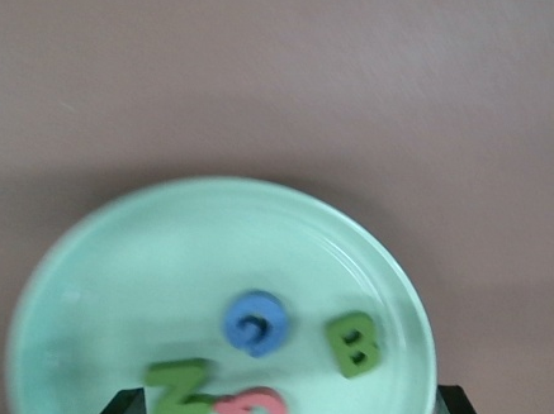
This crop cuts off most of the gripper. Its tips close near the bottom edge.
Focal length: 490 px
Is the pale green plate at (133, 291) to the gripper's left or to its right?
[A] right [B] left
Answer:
[B]
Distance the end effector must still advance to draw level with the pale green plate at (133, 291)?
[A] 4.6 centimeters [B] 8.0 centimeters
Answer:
[B]
